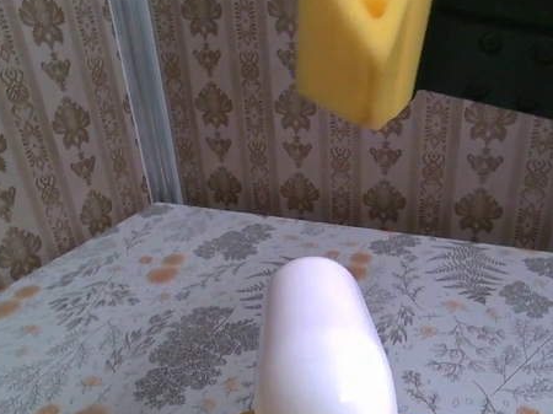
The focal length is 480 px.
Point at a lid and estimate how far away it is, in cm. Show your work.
Location: (325, 390)
Edge pixels: (258, 374), (386, 359)
Apparent span = √((386 − 258)² + (374 − 359)²) = 129 px
Real span ≈ 1.9 cm
Depth = focal length × real span ÷ apparent span = 480 × 1.9 ÷ 129 = 7.1 cm
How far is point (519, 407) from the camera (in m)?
0.393
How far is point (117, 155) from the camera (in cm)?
76.6
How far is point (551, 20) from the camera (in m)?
0.133
